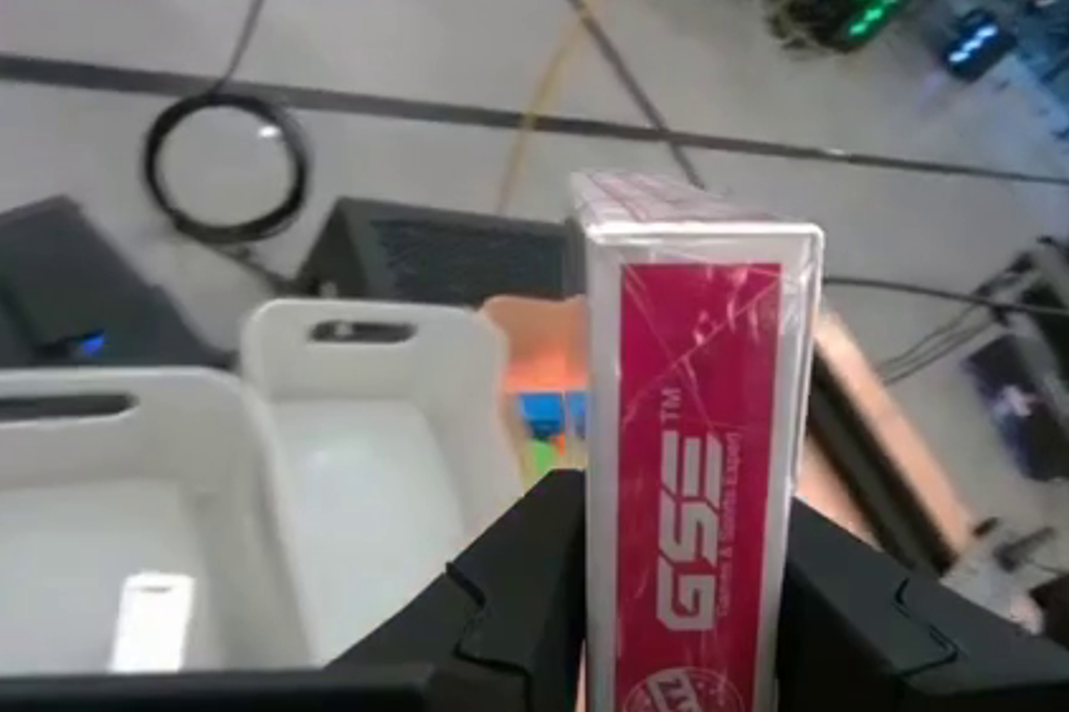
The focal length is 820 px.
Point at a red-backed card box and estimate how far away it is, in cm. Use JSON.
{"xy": [702, 267], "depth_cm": 6.5}
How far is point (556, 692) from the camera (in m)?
0.072
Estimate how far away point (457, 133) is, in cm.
214.5
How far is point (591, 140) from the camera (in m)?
2.511
